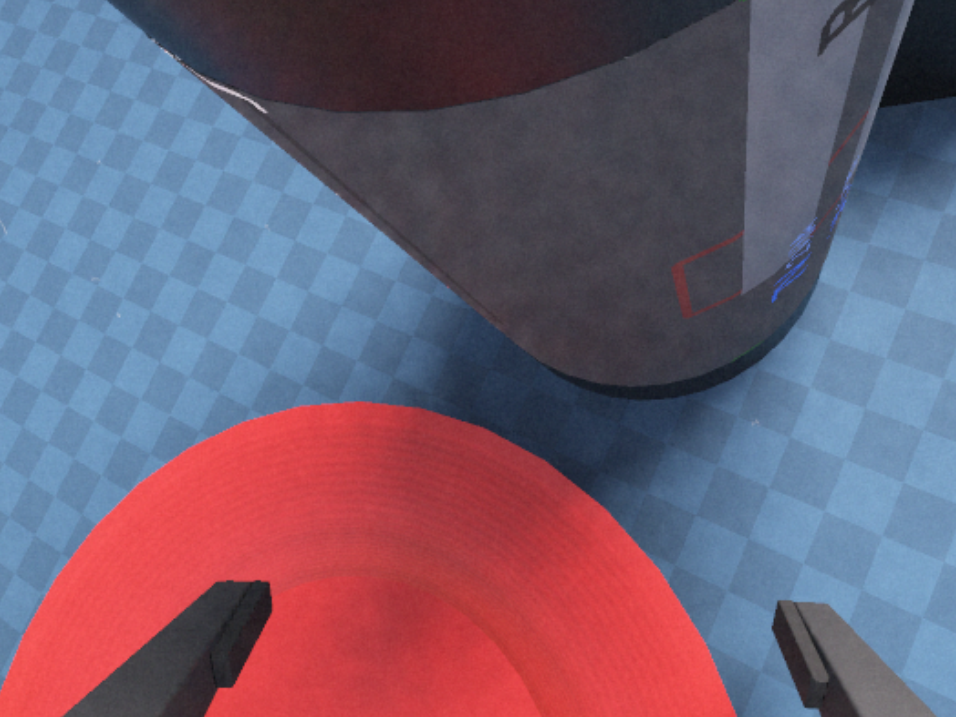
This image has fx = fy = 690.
Per the wrist feed, pointing the jaws at the spot at (404, 263) needs a move up.
The spot at (404, 263) lies ahead of the gripper tips, along the gripper axis, by 7cm.
To reach the spot at (404, 263), the hand has to go left.
